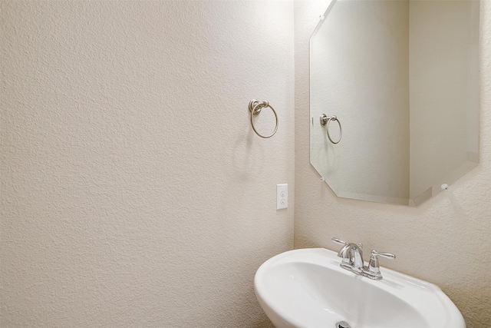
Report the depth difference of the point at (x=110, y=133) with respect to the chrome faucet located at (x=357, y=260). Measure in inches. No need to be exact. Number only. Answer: -5
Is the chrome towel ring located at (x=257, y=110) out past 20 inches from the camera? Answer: Yes
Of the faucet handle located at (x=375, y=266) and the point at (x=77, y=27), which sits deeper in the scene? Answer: faucet handle located at (x=375, y=266)
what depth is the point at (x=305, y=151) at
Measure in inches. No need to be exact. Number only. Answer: 51
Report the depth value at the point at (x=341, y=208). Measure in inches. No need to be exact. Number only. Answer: 46
